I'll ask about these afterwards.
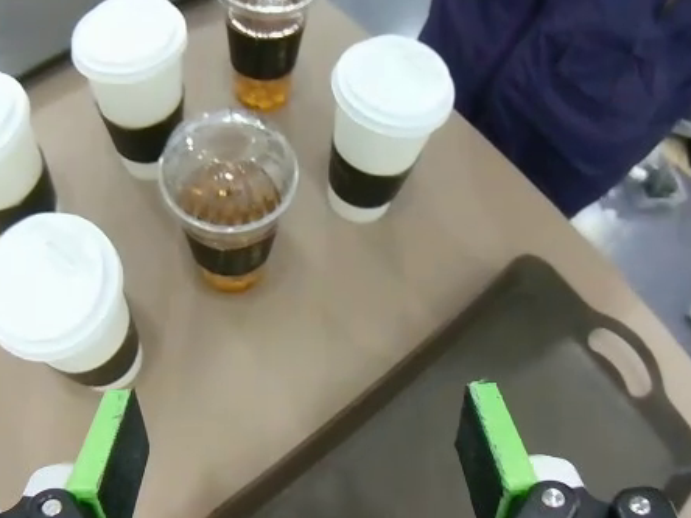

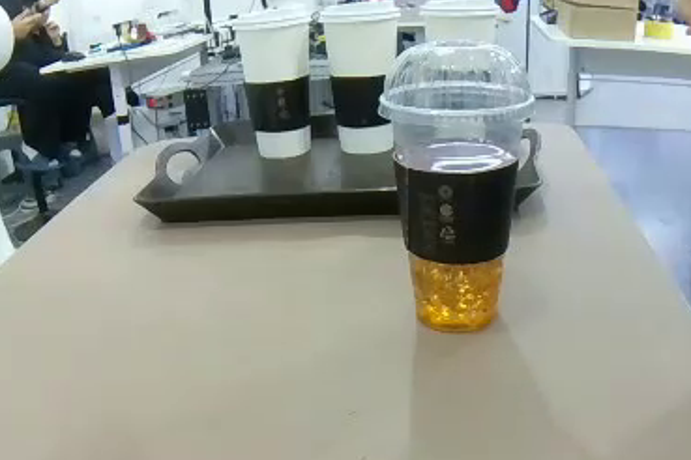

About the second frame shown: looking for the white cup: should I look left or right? right
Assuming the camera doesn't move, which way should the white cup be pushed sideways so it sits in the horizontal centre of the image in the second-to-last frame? right
